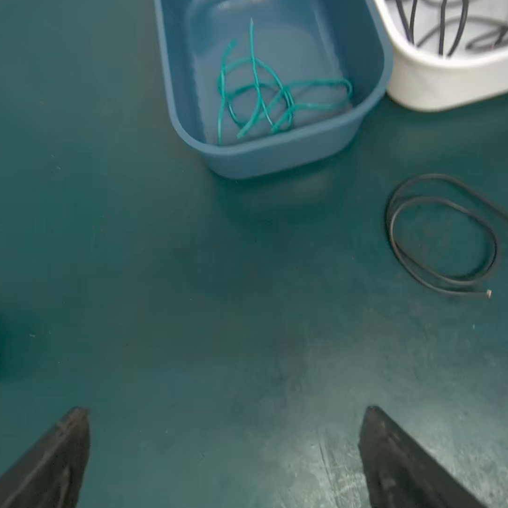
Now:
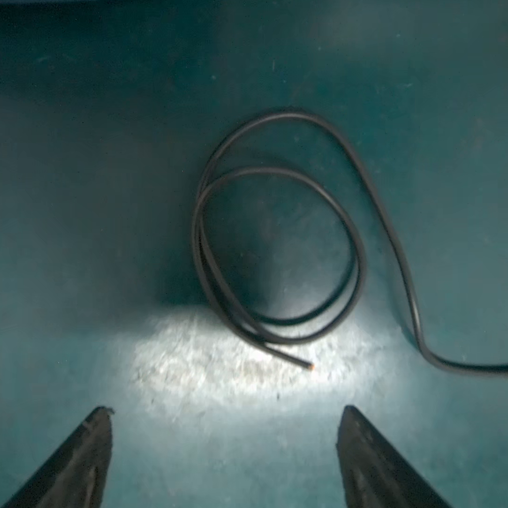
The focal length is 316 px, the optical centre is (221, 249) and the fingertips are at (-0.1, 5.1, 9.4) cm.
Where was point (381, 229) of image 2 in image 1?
[497, 215]
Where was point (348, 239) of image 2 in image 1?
[479, 225]
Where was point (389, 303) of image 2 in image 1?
out of view
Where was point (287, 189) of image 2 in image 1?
[433, 209]
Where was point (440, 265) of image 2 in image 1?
out of view
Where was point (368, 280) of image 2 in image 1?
[501, 242]
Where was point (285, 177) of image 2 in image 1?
[430, 204]
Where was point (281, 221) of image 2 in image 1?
[436, 225]
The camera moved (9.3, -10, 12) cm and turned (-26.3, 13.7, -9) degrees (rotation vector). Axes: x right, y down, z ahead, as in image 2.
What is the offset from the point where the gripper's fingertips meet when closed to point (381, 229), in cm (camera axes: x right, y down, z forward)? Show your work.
In image 1: (497, 215)
Lens distortion: small
Corrected for the turn = (497, 215) rotated by (26.3, -13.7, 9) degrees = (421, 109)
Shift in y = 109 − 229 = -120 px
Pixels from centre = 109 − 249 = -140 px
Depth = (focal length × move down − pixels from centre × move ahead) ÷ shift = (316 × (-10) − (-140) × 12) ÷ (-120) = (-3160 − (-1680)) ÷ (-120) = -1480 ÷ (-120) = 12.3 cm
Right of the camera = (x − centre x) × depth ÷ focal length = (381 − 221) × 12.3 ÷ 316 = 6.2 cm
Down from the camera = (y − centre y) × depth ÷ focal length = (229 − 249) × 12.3 ÷ 316 = -0.8 cm
Offset = (right, down, depth) − fingertips = (6.2, -0.8, 12.3) − (-0.1, 5.1, 9.4) = (6.3, -5.9, 2.9) cm
Would the fingertips close on that exact spot? no
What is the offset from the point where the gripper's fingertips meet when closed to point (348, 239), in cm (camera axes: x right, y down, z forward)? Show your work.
In image 1: (479, 225)
Lens distortion: small
Corrected for the turn = (479, 225) rotated by (26.3, -13.7, 9) degrees = (403, 116)
Shift in y = 116 − 239 = -123 px
Pixels from centre = 116 − 249 = -133 px
Depth = (focal length × move down − pixels from centre × move ahead) ÷ shift = (316 × (-10) − (-133) × 12) ÷ (-123) = (-3160 − (-1596)) ÷ (-123) = -1564 ÷ (-123) = 12.7 cm
Right of the camera = (x − centre x) × depth ÷ focal length = (348 − 221) × 12.7 ÷ 316 = 5.1 cm
Down from the camera = (y − centre y) × depth ÷ focal length = (239 − 249) × 12.7 ÷ 316 = -0.4 cm
Offset = (right, down, depth) − fingertips = (5.1, -0.4, 12.7) − (-0.1, 5.1, 9.4) = (5.2, -5.5, 3.3) cm
Would the fingertips close on that exact spot? no
